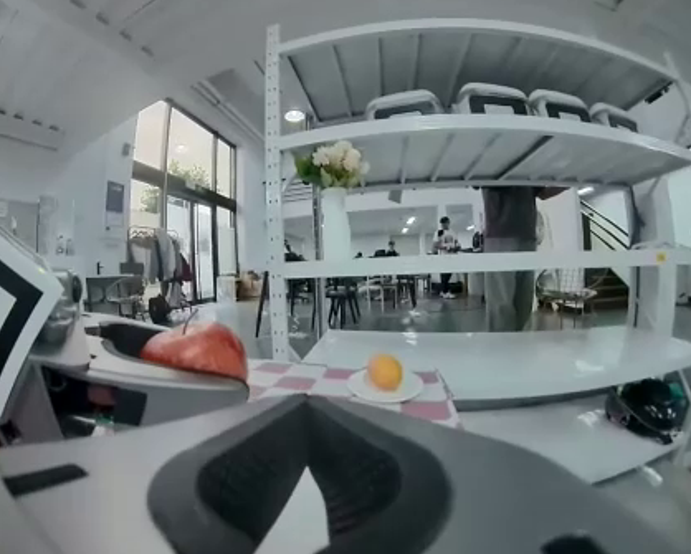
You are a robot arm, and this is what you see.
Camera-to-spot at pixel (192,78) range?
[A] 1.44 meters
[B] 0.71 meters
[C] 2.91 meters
A
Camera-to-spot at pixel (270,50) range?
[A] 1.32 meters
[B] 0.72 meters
B
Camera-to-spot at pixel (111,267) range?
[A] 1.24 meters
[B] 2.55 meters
B
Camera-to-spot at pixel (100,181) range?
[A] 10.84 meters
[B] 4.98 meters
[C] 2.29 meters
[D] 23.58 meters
C
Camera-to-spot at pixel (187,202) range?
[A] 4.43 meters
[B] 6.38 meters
A
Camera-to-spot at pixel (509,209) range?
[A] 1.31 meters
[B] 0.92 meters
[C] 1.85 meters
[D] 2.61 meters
A
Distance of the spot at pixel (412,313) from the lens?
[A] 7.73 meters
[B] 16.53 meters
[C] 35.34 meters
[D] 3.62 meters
D
